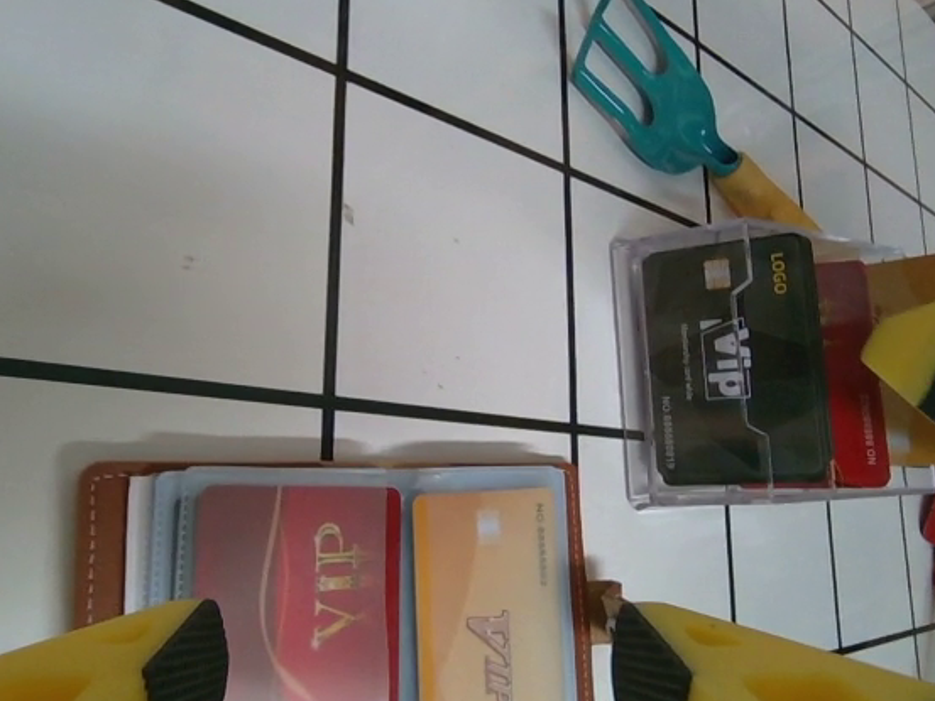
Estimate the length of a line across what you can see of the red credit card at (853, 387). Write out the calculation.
Physical span ≈ 8.7 cm
Opposite edges: (842, 263), (863, 487)
Span in the image = √((863 − 842)² + (487 − 263)²) = 225 px
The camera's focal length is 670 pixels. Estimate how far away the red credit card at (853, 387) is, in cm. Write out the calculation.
Depth = focal length × physical span / span in the image = 670 × 8.7 / 225 = 25.9 cm
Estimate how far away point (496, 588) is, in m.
0.19
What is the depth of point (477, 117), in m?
0.23
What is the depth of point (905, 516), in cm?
40.8
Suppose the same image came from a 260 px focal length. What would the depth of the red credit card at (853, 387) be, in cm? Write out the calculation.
Depth = focal length × physical span / span in the image = 260 × 8.7 / 225 = 10.1 cm
